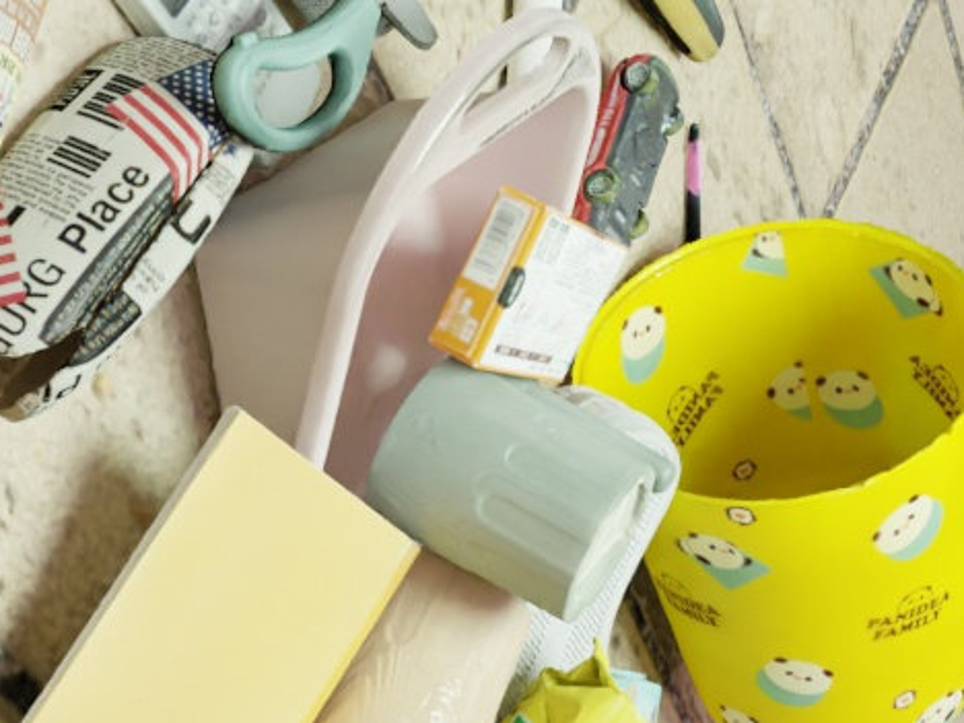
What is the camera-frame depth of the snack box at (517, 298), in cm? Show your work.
Edges: (569, 216), (491, 372)
Actual size across the line of sight ≈ 8.0 cm
Apparent size = √((569 - 491)² + (372 - 216)²) = 174 px
Focal length ≈ 1890 px
Distance from the camera = focal length · actual size / apparent size = 1890 · 8.0 / 174 = 86.9 cm
